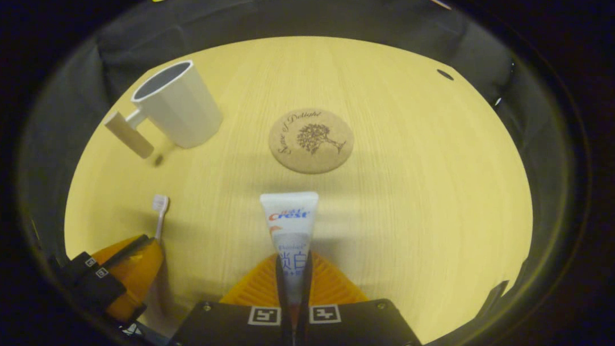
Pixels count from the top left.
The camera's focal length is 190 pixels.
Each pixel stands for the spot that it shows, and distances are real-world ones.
The spot at (153, 249) from the spot at (210, 80), distance? Roughly is fine. Tell me briefly.
roughly 32cm
From the camera's viewpoint, is the spot at (324, 302) closer in than the spot at (213, 292)? Write 1 for yes and 0 for no.
1
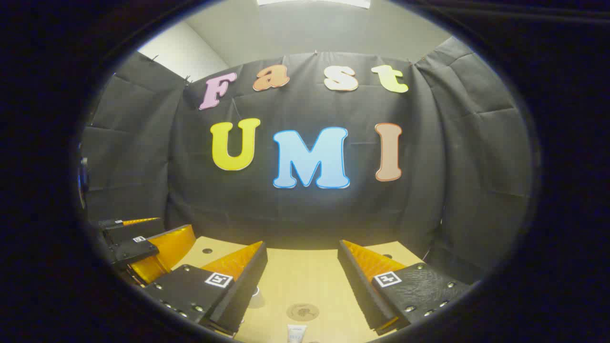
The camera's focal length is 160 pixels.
The spot at (422, 146) from the spot at (231, 221), distance? Roughly is fine. Tell me briefly.
roughly 109cm
